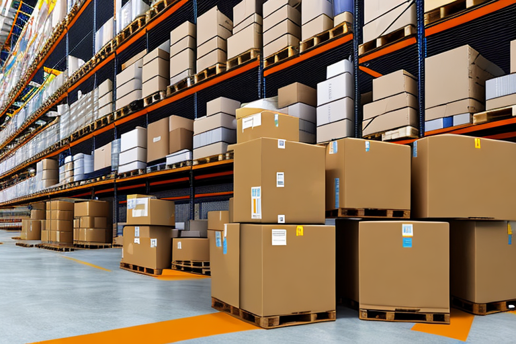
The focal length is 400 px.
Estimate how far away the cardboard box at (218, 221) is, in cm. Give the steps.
Edges: (207, 220), (229, 220)
True span ≈ 29.1 cm
Apparent span = 229 - 207 = 22 px
Distance from the camera = focal length × true span / apparent span = 400 × 29.1 / 22 = 529.1 cm
